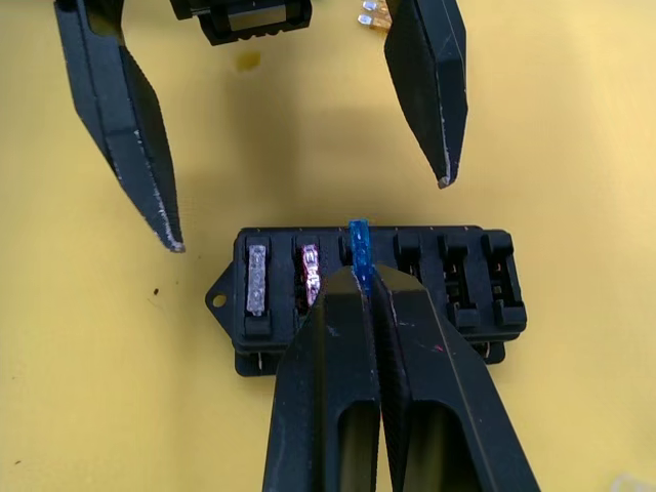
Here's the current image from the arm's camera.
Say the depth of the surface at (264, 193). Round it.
15 cm
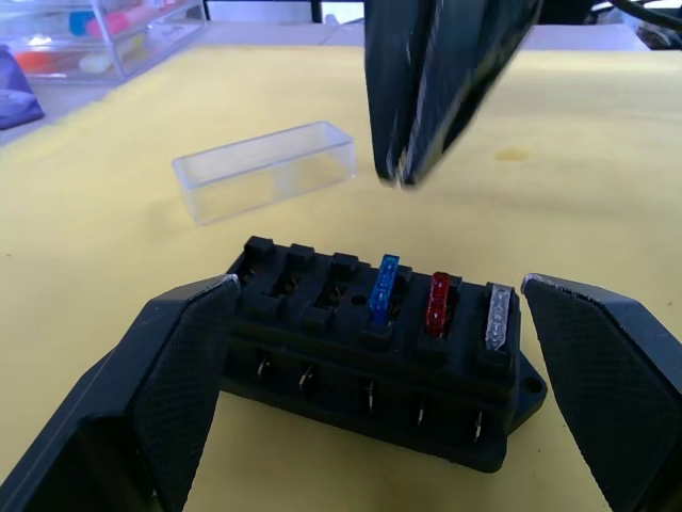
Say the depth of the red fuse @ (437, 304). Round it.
11 cm
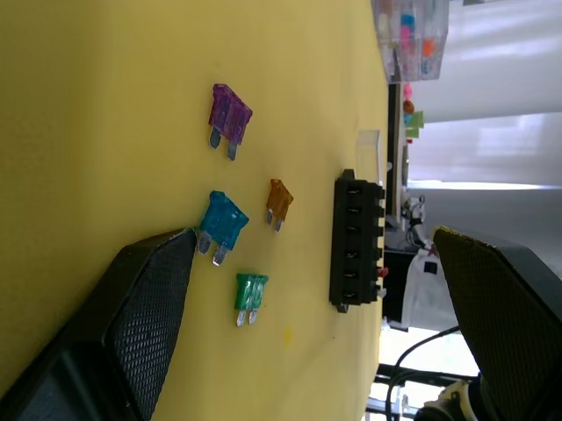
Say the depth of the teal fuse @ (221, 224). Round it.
11 cm
